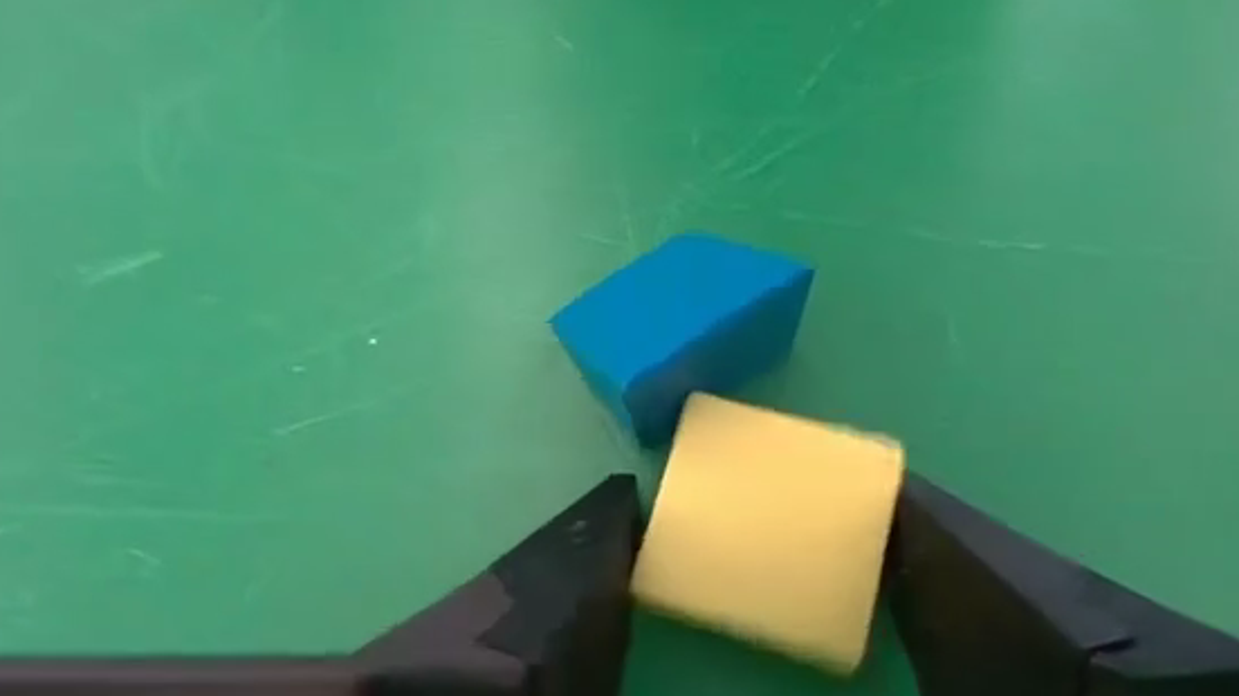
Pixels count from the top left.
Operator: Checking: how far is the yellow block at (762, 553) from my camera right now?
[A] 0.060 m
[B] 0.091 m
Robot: B
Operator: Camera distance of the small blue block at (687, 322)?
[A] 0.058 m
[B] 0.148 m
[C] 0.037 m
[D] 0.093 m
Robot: D
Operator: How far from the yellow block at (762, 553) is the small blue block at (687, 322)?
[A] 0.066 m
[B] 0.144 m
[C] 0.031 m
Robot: C
